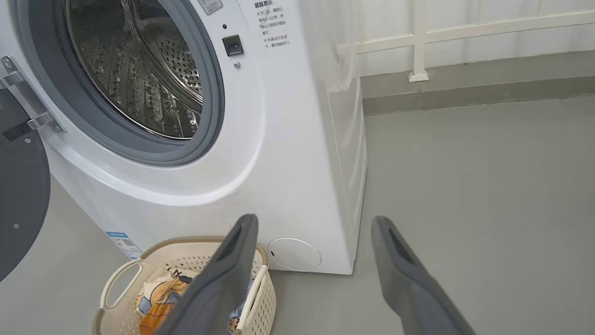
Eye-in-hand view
> Looking at this photo, would you say the surface at [151, 122] is nearer to the camera than the machine at [283, 141]?
nope
> distance from camera to the surface at [159, 75]? Reply in plain English.
27.2 inches or so.
> what's the real distance the surface at [27, 300] to the machine at [283, 141]
Reply in plain English.
32.8 inches or so.
> How far away from the viewer does the surface at [93, 241] sit? Reply in plain English.
About 33.9 inches.
